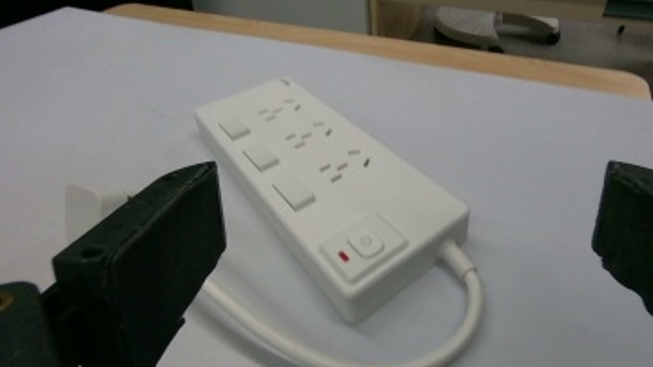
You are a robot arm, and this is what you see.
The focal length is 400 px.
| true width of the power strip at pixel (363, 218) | 9 centimeters. |
